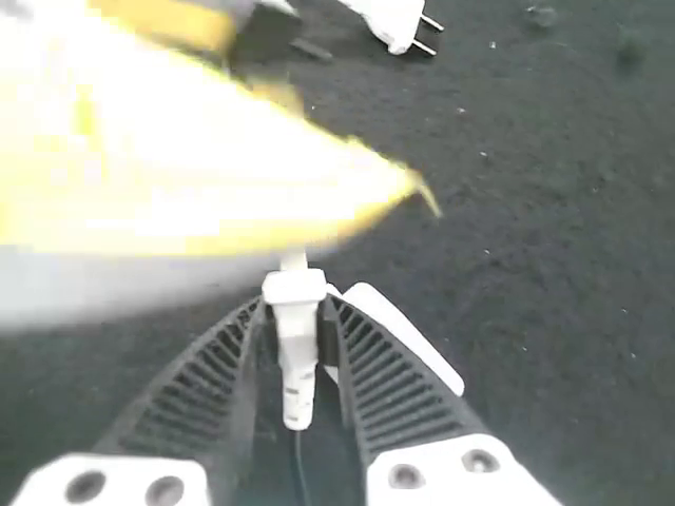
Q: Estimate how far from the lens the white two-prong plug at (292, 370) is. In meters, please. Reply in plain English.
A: Looking through the camera, the white two-prong plug at (292, 370) is about 0.124 m away.
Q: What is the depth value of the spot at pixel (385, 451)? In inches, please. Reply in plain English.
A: In this image, the depth of the spot at pixel (385, 451) is roughly 3.1 in.
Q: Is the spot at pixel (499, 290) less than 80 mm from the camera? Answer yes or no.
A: no
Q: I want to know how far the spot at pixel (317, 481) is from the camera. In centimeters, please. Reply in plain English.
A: The distance between the lens and the spot at pixel (317, 481) is 15.6 cm.
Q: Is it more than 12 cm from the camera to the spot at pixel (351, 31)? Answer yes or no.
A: yes
